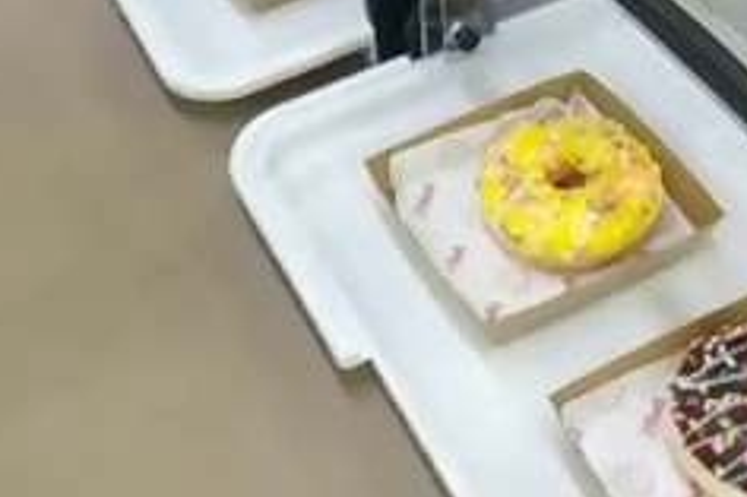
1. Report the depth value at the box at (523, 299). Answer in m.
~0.563 m
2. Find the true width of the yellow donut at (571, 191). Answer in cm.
~9.5 cm
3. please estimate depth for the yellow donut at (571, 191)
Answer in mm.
~555 mm
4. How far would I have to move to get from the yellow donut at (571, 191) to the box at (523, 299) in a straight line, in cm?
~5.9 cm
